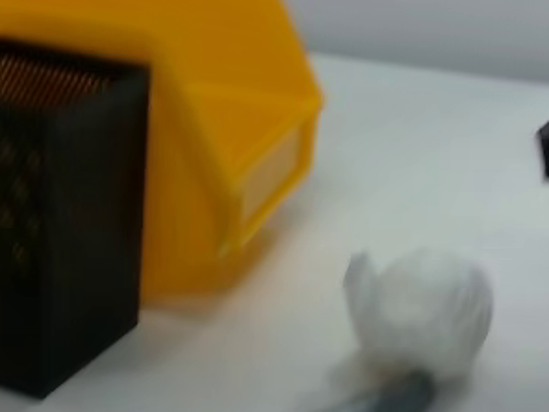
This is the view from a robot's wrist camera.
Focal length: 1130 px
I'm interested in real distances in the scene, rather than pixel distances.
- How far is it from pixel 357,38 over to pixel 15,156?
- 22.8 inches
- Could you estimate how much farther pixel 533,199 is from the camera than pixel 21,117?
- 10.7 inches
- Straight-line distance, pixel 533,199 to pixel 455,193?
- 1.7 inches
- distance from camera to pixel 455,193?
- 25.0 inches
- From the camera, how far is pixel 119,372?
- 16.9 inches
